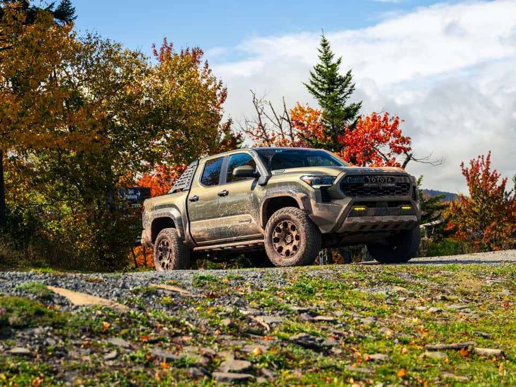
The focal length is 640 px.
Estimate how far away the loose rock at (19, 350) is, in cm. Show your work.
Edges: (7, 351), (32, 352)
Actual size ≈ 18.4 cm
Apparent size = √((32 - 7)² + (352 - 351)²) = 25 px
Depth = focal length · actual size / apparent size = 640 · 18.4 / 25 = 471.0 cm
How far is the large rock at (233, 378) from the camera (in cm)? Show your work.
Edges: (212, 376), (254, 379)
Actual size ≈ 31.3 cm
Apparent size = √((254 - 212)² + (379 - 376)²) = 42 px
Depth = focal length · actual size / apparent size = 640 · 31.3 / 42 = 477.0 cm
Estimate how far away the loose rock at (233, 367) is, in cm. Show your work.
Edges: (219, 365), (253, 367)
Actual size ≈ 26.6 cm
Apparent size = √((253 - 219)² + (367 - 365)²) = 34 px
Depth = focal length · actual size / apparent size = 640 · 26.6 / 34 = 500.7 cm
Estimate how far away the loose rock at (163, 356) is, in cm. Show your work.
Edges: (150, 350), (179, 359)
Actual size ≈ 24.3 cm
Apparent size = √((179 - 150)² + (359 - 350)²) = 30 px
Depth = focal length · actual size / apparent size = 640 · 24.3 / 30 = 518.4 cm
